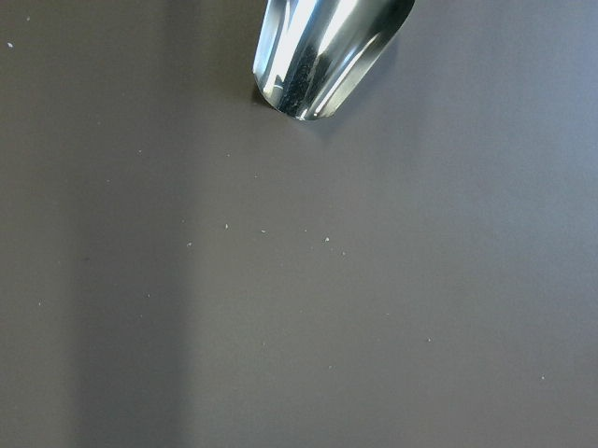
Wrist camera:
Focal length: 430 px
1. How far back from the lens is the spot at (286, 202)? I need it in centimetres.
Roughly 34.5 centimetres.
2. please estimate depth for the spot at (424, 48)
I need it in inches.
About 13.5 inches from the camera.
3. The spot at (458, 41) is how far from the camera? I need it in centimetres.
Roughly 34.4 centimetres from the viewpoint.
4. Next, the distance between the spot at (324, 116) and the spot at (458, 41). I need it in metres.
I'd say 0.127 metres.
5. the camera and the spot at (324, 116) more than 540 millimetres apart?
No.
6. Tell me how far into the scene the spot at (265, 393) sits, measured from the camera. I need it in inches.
I'd say 14.1 inches.
